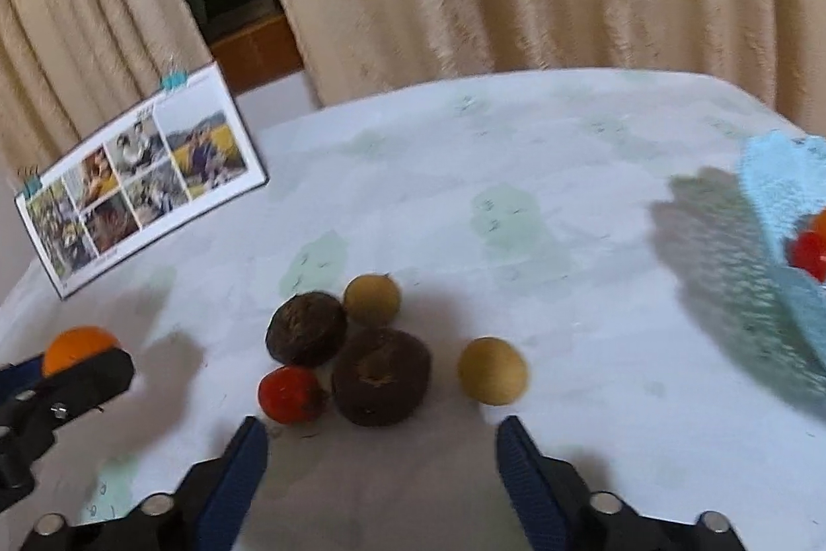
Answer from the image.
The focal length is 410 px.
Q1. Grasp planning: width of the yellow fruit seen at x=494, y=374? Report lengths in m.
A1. around 0.026m

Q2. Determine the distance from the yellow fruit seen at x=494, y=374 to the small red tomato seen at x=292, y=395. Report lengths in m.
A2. around 0.080m

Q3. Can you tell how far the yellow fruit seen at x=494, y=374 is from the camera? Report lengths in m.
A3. around 0.141m

